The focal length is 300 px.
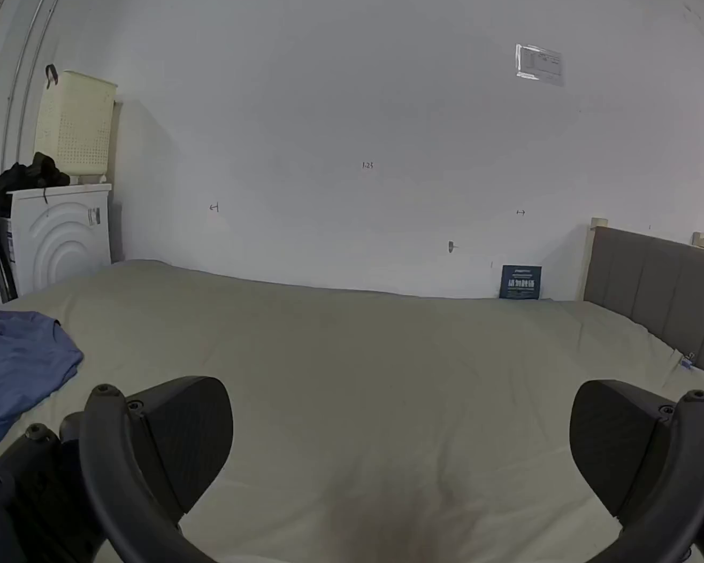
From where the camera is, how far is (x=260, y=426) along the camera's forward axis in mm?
449

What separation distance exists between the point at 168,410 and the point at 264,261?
1207mm

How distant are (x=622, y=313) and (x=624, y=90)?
1021 mm

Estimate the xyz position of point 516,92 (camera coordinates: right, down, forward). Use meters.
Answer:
(0.620, -0.723, 0.889)

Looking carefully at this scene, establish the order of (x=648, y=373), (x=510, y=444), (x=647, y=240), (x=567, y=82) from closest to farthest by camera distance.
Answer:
1. (x=510, y=444)
2. (x=648, y=373)
3. (x=647, y=240)
4. (x=567, y=82)

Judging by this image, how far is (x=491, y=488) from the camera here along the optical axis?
323 millimetres

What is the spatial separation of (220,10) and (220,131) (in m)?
0.622

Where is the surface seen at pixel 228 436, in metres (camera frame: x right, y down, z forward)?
(-0.041, 0.050, 0.086)

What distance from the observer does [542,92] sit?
0.867 metres

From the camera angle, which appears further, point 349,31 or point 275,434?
point 349,31

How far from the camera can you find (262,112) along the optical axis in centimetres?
105.8

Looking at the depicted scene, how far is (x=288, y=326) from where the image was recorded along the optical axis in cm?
79.9

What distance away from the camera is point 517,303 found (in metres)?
1.009

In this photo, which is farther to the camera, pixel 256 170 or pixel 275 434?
pixel 256 170

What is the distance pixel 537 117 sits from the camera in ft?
2.961

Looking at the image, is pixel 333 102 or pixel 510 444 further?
pixel 333 102

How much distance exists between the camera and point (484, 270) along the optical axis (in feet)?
3.637

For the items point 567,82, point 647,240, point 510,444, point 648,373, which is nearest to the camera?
point 510,444

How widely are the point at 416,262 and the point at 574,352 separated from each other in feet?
2.164

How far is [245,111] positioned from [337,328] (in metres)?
0.928

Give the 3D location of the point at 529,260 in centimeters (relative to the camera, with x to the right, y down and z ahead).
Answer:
(70.3, -6.8, 106.9)

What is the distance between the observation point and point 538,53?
2.679 ft

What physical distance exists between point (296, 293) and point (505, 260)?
799 mm
